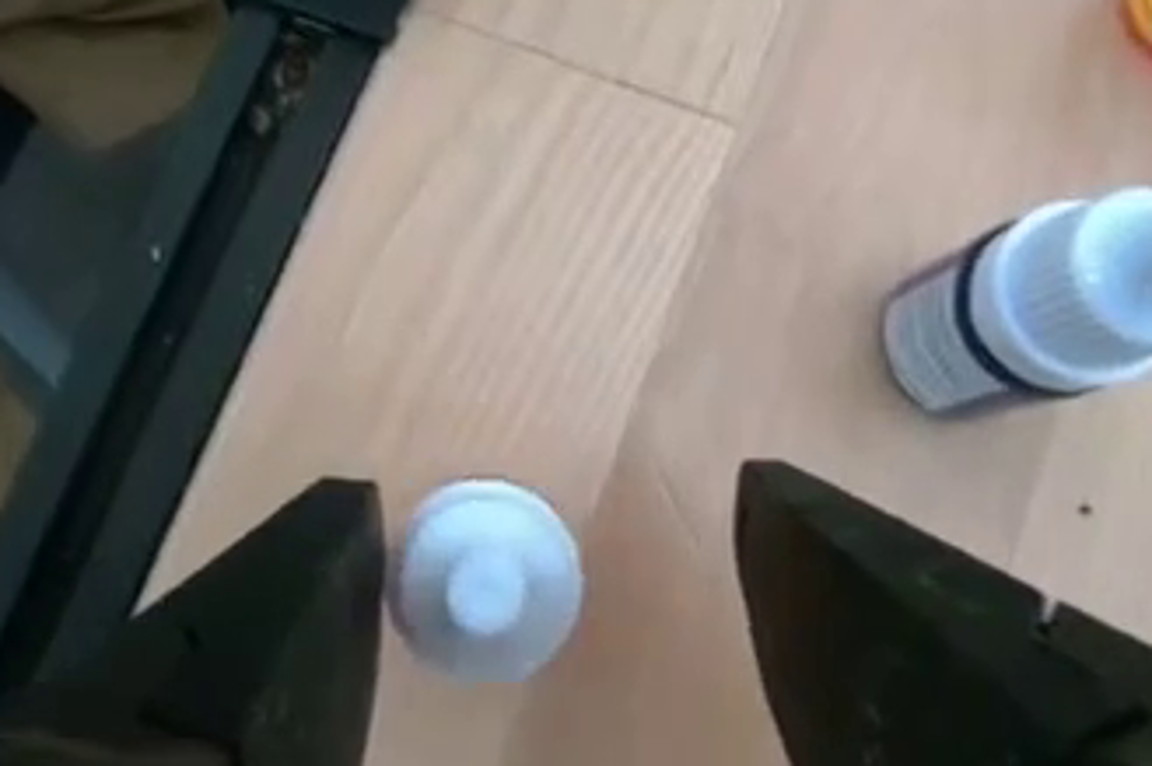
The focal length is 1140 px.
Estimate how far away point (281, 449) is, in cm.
13.4
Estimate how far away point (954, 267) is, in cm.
11.8
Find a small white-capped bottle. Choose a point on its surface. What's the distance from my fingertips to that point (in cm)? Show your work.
Where the fingertips would meet: pixel (564, 502), depth ≈ 10.9 cm
Small white-capped bottle: pixel (1045, 320), depth ≈ 10.3 cm
Forward = object depth − fingertip depth = 10.3 − 10.9 = -0.6 cm
Right of the fingertips ≈ 4.4 cm
Down from the fingertips ≈ -1.8 cm
Distance = √(forward² + right² + down²) = √((-0.6)² + 4.4² + (-1.8)²) = 4.8 cm
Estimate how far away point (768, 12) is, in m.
0.144
